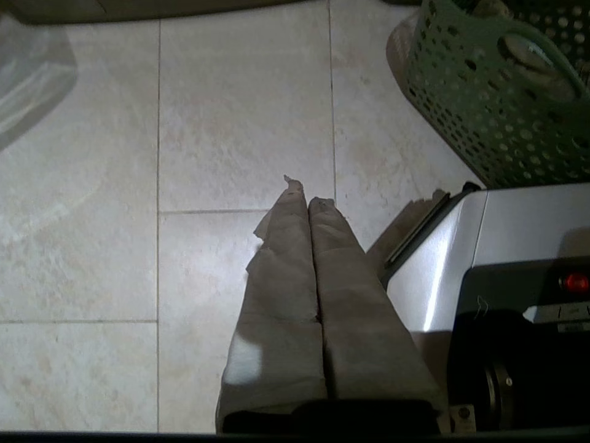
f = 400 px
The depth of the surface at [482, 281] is 49cm.
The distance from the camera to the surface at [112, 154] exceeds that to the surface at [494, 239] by 25cm.
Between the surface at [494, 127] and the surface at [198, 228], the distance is 50cm.
